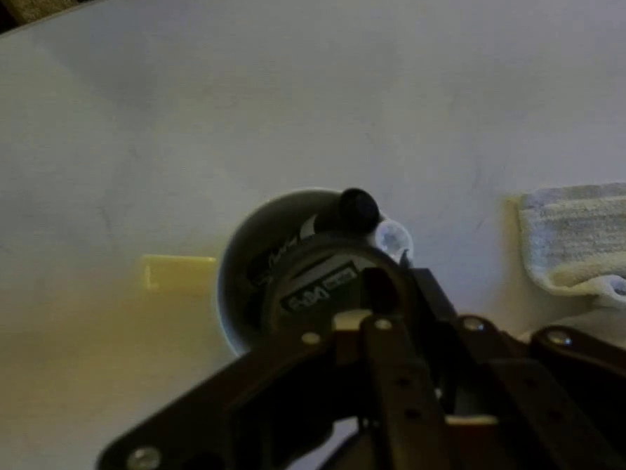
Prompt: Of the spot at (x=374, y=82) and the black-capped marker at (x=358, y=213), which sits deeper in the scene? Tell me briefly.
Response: The more distant is the spot at (x=374, y=82).

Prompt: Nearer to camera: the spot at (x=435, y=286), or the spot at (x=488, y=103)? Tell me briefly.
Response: The nearer one is the spot at (x=435, y=286).

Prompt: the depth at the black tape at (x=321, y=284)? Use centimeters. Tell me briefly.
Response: I'd say 17.7cm.

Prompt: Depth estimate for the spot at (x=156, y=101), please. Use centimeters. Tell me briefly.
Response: Roughly 29.5cm from the viewpoint.

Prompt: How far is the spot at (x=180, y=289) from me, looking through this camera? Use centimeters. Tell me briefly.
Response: It's roughly 29.1cm from the lens.

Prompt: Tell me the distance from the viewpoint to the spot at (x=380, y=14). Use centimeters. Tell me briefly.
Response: 32.2cm from the camera.

